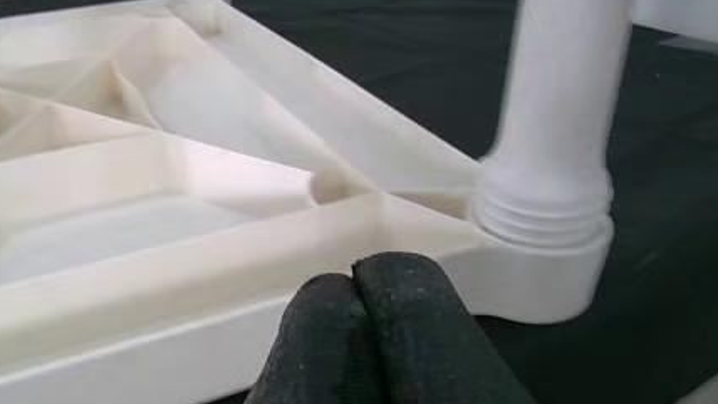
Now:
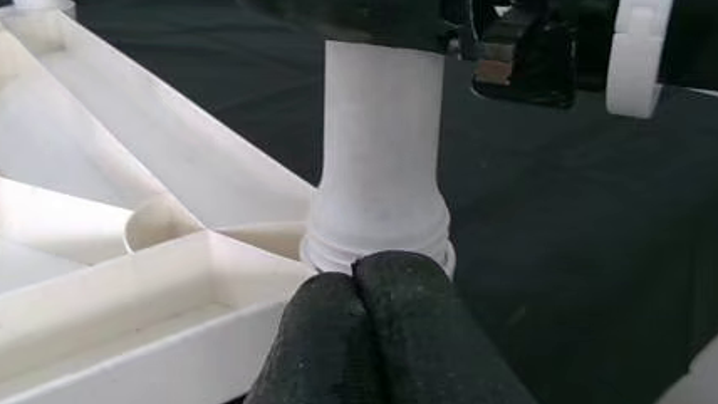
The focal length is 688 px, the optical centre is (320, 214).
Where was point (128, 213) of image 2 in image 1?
[308, 174]
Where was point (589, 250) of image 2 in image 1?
out of view
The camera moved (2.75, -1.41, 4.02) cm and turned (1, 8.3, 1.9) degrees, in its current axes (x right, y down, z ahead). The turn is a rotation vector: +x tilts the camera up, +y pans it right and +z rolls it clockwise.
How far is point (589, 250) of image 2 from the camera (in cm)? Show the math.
Match in image 1: out of view, so can't triangulate
Estimated depth ≈ 35.4 cm
